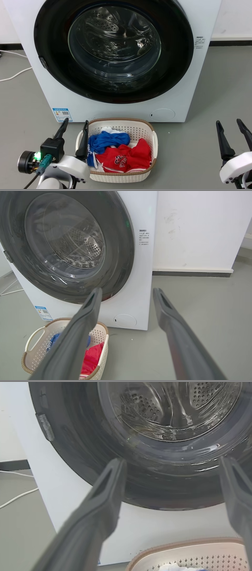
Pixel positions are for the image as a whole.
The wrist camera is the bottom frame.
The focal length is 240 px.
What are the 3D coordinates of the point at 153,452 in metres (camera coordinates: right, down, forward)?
(0.056, -0.051, 0.494)

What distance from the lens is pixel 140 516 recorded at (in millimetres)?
571

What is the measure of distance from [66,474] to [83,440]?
0.333 feet

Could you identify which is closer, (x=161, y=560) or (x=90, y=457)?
(x=90, y=457)

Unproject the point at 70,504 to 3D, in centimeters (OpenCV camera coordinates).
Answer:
(-11.4, 5.8, 55.5)

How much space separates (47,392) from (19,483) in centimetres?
84.9

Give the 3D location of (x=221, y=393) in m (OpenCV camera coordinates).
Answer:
(0.189, -0.168, 0.434)

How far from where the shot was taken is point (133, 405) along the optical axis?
0.46 metres

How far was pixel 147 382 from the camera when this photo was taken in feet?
1.42

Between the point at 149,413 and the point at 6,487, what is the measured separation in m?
0.88

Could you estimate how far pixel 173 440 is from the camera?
0.49 meters

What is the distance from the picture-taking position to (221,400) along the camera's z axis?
44.4 centimetres

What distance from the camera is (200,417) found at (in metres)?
0.47

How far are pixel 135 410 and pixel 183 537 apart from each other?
34.7cm

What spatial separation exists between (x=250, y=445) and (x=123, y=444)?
0.25m

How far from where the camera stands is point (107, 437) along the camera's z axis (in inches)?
17.94

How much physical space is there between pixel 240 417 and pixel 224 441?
2.36 inches

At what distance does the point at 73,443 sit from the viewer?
433 mm

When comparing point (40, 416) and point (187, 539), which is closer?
point (40, 416)

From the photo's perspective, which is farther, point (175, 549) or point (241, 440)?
point (175, 549)

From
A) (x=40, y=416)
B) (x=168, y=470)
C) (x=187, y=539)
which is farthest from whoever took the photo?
(x=187, y=539)

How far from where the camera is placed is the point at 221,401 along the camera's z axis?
1.458ft

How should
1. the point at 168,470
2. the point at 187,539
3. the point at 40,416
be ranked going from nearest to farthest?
the point at 40,416 → the point at 168,470 → the point at 187,539
